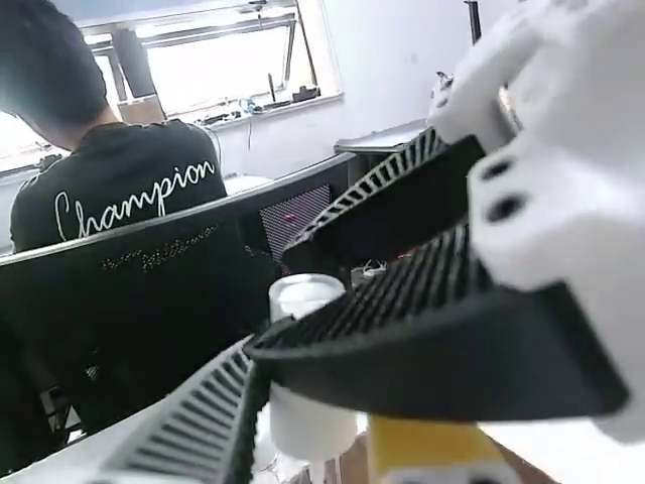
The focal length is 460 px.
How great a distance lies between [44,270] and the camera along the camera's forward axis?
54.6 centimetres

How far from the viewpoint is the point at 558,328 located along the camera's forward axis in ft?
0.213

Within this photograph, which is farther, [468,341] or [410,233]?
[410,233]

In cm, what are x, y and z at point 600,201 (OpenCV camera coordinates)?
(3.8, -0.5, 6.0)

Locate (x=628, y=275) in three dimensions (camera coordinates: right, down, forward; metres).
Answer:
(0.042, 0.005, 0.061)

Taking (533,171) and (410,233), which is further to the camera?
(410,233)

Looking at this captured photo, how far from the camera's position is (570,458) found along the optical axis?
0.295 m

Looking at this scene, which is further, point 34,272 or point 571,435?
point 34,272

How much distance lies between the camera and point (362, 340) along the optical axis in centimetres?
7.7

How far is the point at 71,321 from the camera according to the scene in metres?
0.577

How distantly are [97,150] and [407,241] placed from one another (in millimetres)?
688

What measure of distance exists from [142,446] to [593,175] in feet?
0.311

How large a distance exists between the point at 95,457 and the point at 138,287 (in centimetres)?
24.5

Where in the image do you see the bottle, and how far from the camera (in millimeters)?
(312,432), 134 millimeters

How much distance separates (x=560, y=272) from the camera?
0.063 meters

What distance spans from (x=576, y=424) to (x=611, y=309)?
0.313 m

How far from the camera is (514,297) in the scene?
65 millimetres

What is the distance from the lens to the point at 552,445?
0.305m
